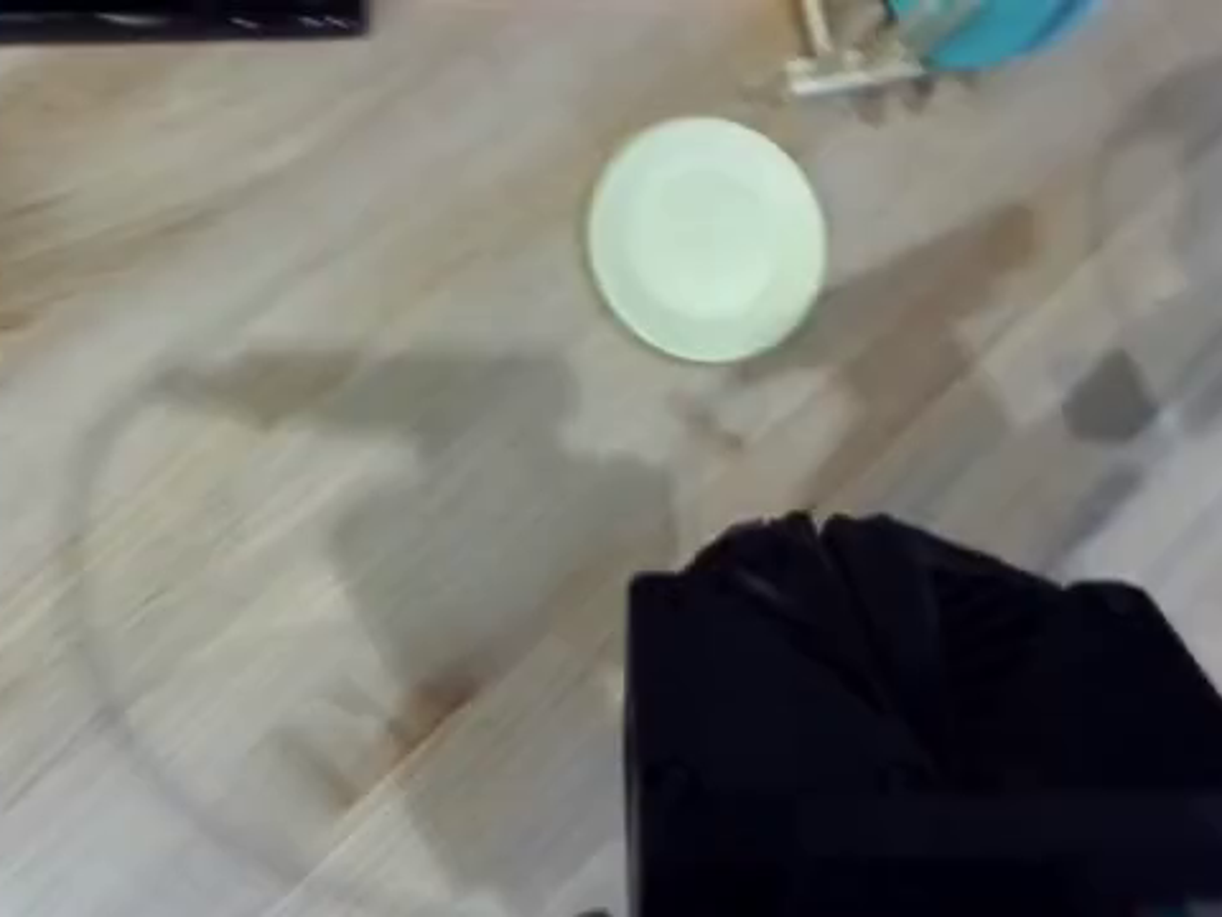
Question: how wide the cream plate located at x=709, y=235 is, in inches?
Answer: approximately 5 inches

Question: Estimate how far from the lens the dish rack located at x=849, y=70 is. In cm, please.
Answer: approximately 44 centimeters

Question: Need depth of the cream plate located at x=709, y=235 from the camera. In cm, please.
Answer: approximately 44 centimeters

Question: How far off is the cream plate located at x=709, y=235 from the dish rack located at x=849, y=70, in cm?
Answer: approximately 11 centimeters

